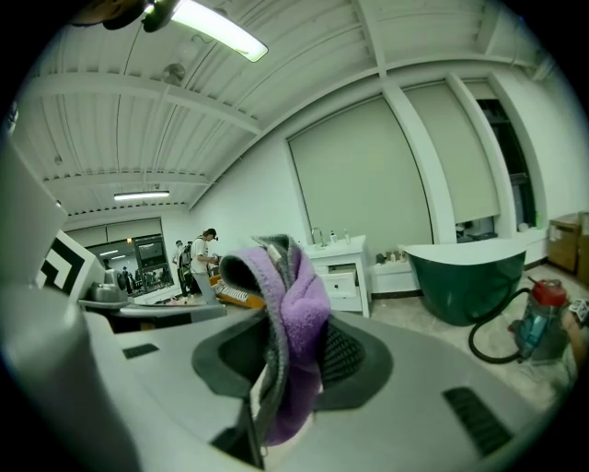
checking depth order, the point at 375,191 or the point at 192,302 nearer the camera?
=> The point at 375,191
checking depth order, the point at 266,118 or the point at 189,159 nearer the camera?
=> The point at 266,118
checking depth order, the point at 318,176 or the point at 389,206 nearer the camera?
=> The point at 389,206
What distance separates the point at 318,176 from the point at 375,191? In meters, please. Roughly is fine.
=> 0.8 m
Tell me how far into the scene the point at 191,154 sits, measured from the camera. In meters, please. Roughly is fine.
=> 1.9 m
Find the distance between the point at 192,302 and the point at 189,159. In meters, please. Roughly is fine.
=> 3.0 m
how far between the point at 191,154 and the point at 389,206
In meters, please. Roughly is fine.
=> 3.2 m
